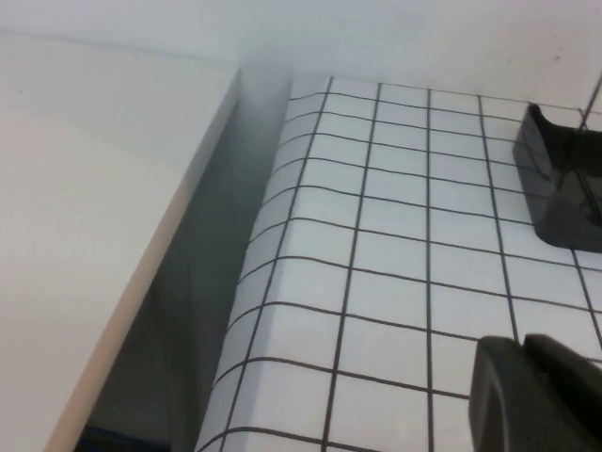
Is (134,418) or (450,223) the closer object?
(450,223)

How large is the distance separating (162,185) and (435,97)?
0.305 metres

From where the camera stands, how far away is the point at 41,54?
1.896 feet

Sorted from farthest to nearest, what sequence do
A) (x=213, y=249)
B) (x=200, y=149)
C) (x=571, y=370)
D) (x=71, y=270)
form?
(x=213, y=249)
(x=200, y=149)
(x=71, y=270)
(x=571, y=370)

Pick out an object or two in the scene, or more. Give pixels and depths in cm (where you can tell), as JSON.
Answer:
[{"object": "white box", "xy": [84, 206], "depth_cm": 38.8}, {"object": "rack", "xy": [556, 178]}]

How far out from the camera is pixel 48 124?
47.0 cm

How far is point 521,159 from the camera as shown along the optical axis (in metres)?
0.475

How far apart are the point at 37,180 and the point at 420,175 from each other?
0.948 ft

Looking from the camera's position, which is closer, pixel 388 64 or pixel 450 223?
pixel 450 223

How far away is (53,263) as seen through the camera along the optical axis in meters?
0.342

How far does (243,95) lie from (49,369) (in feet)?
1.339

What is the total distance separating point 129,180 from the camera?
41.9 centimetres

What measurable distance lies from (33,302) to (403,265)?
0.222 meters

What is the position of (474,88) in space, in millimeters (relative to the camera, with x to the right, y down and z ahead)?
(182, -150, 590)

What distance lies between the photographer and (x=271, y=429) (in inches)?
10.68

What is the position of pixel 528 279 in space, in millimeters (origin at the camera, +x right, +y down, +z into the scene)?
(149, 29, 370)

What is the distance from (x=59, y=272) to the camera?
1.106 feet

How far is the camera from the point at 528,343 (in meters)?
0.107
